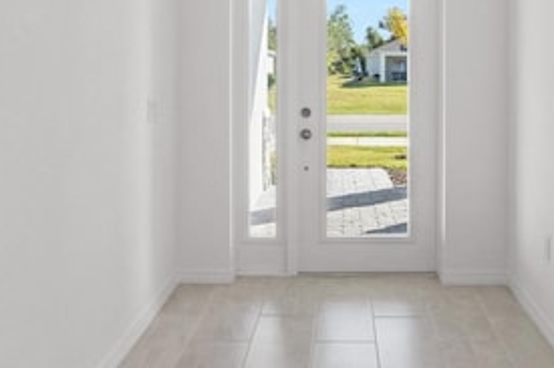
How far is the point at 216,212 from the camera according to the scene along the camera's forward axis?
426cm

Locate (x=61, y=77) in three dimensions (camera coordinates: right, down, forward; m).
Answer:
(-0.74, -0.37, 2.49)

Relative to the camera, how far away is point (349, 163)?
439cm

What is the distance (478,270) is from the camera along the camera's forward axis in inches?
165

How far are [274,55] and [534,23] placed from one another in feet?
5.24

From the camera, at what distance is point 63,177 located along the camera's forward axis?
256cm

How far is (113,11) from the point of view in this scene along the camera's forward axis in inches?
118

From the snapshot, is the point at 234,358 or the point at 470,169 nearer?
the point at 234,358

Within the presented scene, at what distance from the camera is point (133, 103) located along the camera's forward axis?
3.34 meters

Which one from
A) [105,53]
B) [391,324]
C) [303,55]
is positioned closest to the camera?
[105,53]

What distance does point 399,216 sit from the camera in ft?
14.4

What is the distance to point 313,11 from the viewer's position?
168 inches

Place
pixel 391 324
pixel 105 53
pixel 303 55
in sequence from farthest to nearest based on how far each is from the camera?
pixel 303 55 → pixel 391 324 → pixel 105 53

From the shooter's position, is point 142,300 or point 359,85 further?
point 359,85

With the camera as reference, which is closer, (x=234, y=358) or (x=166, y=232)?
(x=234, y=358)

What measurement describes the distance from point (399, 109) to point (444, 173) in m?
0.49

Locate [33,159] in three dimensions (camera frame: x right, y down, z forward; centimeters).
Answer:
(-75, -8, 230)

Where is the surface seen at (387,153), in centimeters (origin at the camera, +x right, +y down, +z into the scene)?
(69, -19, 436)

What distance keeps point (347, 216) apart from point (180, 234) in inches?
39.7

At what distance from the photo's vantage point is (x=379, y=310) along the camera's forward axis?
375cm

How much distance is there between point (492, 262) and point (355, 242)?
829 millimetres

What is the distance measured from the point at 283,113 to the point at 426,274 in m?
1.32

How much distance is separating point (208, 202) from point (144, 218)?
0.72 m
